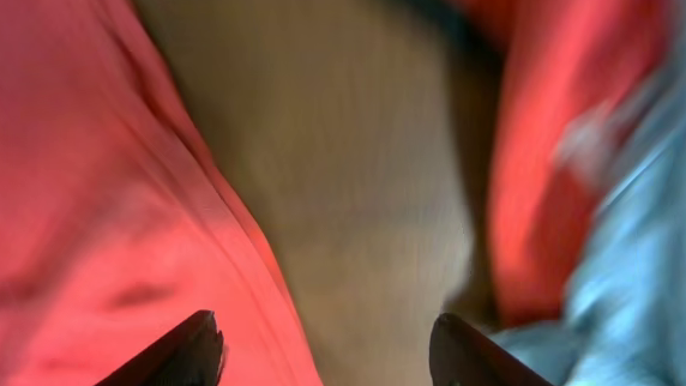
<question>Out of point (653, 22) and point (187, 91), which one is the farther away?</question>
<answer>point (187, 91)</answer>
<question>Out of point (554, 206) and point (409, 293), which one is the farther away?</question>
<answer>point (409, 293)</answer>
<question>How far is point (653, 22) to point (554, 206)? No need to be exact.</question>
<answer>7 centimeters</answer>
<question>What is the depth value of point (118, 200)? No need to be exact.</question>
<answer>18 centimeters</answer>
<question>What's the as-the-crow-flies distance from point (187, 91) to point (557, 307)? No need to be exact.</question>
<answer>19 centimeters</answer>
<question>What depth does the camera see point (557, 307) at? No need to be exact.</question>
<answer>17 centimeters</answer>
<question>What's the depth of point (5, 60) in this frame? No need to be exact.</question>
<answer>16 centimeters</answer>
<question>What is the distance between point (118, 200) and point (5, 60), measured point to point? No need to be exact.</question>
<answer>8 centimeters</answer>
